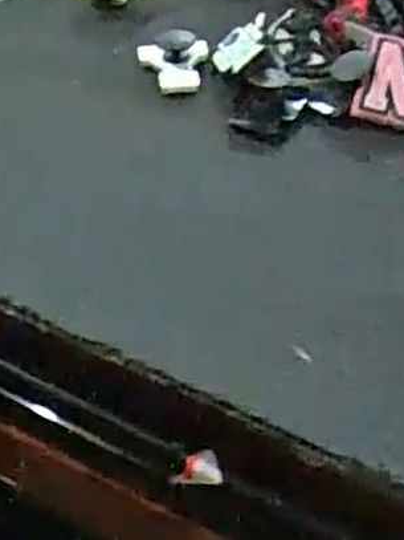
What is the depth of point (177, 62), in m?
0.25
